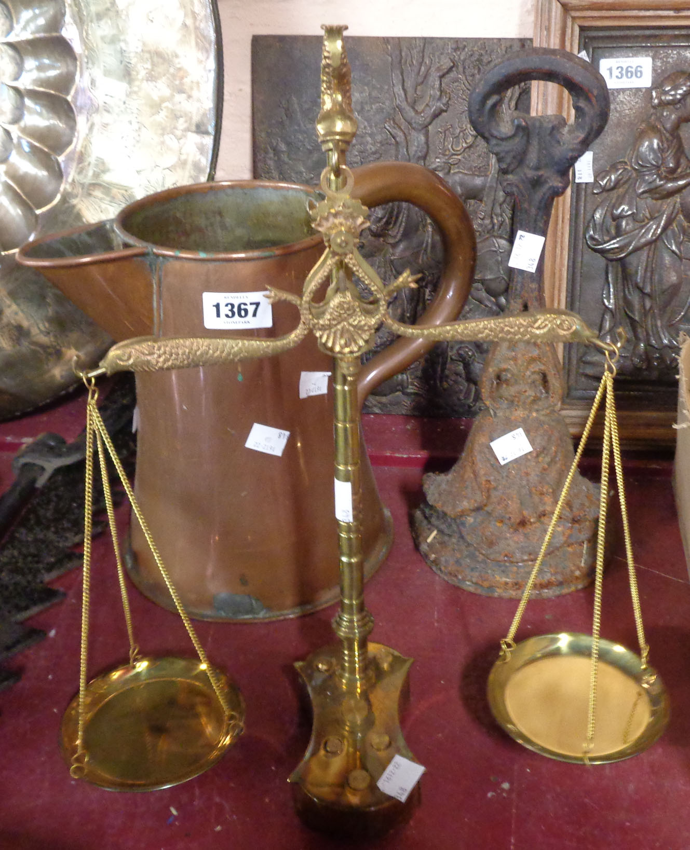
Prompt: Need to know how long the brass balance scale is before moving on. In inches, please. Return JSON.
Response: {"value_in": 19.7}

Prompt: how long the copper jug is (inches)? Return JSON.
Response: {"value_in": 12.4}

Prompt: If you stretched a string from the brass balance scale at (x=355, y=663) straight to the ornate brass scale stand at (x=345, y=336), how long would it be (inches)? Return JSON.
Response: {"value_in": 9.3}

